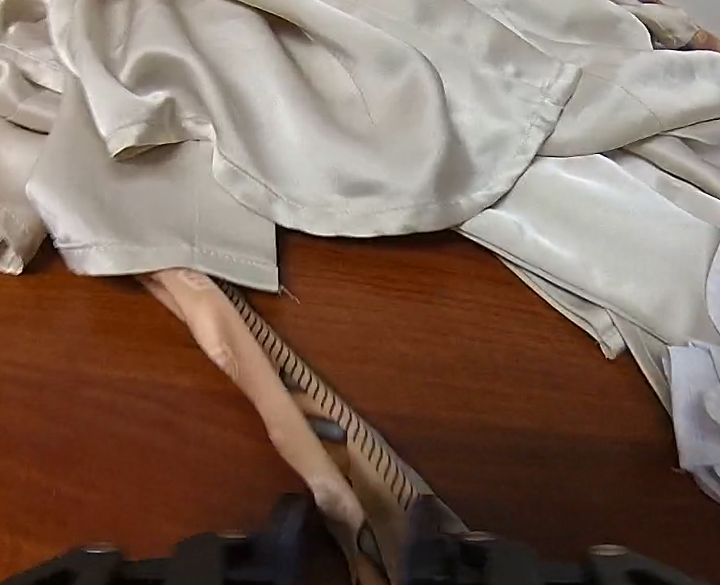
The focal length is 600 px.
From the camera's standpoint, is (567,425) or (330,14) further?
(330,14)

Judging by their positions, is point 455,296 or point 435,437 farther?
point 455,296

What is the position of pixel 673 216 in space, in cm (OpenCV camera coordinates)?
(14.0, -3.8, 24.6)

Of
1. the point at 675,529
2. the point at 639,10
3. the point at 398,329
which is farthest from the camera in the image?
the point at 639,10

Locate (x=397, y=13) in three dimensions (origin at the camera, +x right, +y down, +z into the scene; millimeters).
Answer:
(17, -132, 263)

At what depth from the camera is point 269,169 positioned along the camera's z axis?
226 millimetres

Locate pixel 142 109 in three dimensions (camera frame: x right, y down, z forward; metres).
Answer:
(-0.087, -0.076, 0.226)

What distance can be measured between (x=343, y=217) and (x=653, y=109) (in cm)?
17.7

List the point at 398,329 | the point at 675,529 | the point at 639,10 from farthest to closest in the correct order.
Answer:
the point at 639,10
the point at 398,329
the point at 675,529

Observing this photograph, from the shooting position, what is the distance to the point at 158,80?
0.769 ft

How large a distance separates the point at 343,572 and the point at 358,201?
0.137 metres

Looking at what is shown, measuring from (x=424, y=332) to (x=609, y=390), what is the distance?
0.241ft

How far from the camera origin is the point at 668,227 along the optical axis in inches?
9.43

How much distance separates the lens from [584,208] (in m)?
0.242

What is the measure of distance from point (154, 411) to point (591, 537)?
14.9 cm

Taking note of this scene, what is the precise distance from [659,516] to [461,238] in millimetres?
135

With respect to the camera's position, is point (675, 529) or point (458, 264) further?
point (458, 264)

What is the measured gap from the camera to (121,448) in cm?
17.9

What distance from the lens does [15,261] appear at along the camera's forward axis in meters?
0.220

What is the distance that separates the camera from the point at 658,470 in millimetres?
190

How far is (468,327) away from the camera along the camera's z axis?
8.86 inches

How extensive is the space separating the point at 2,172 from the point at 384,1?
0.186 m

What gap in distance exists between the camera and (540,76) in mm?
277
